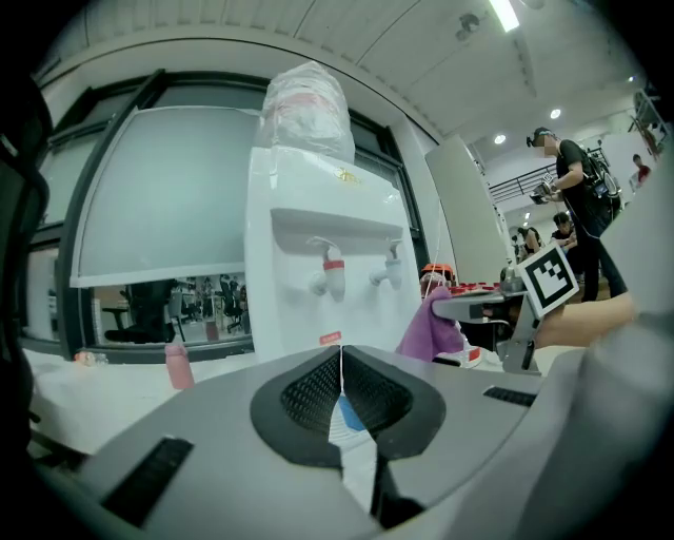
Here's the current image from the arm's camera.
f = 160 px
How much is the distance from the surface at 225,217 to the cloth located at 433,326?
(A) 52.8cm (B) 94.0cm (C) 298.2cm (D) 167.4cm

B

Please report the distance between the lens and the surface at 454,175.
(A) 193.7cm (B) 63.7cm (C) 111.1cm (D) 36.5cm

C

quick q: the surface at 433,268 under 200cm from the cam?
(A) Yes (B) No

A

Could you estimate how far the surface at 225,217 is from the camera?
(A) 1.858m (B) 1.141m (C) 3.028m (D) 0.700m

D

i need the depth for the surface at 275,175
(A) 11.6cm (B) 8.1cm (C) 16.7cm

C

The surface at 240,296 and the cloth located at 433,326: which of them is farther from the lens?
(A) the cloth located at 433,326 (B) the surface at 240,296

B

